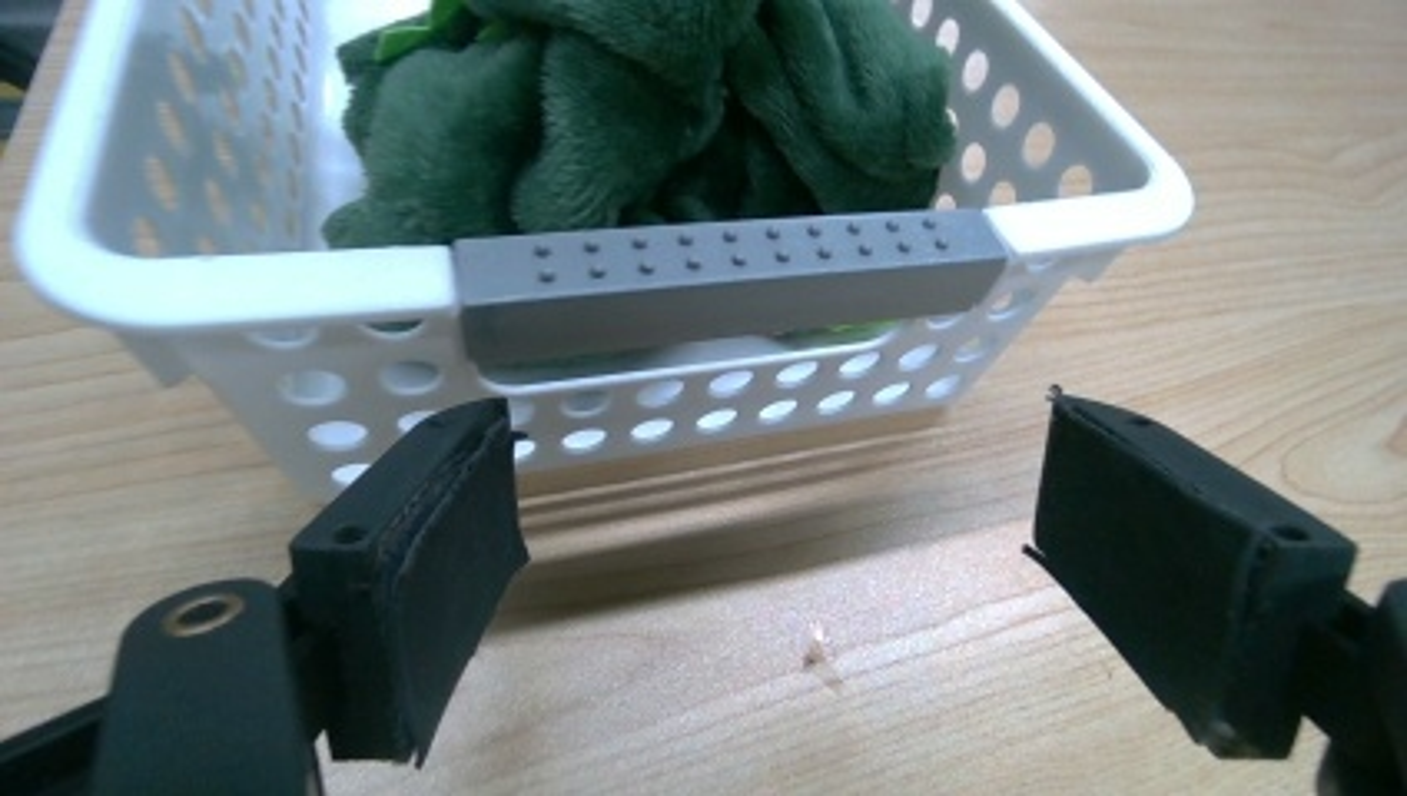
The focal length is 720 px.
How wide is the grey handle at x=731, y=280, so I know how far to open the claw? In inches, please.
0.6 inches, roughly.
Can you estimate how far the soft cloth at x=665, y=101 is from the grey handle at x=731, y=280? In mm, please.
About 52 millimeters, straight-line.
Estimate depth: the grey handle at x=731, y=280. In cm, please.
9.6 centimeters from the camera.
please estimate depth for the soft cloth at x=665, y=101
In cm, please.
Somewhere near 13.0 centimeters.
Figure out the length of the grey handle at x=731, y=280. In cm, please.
It's about 7.8 centimeters long.
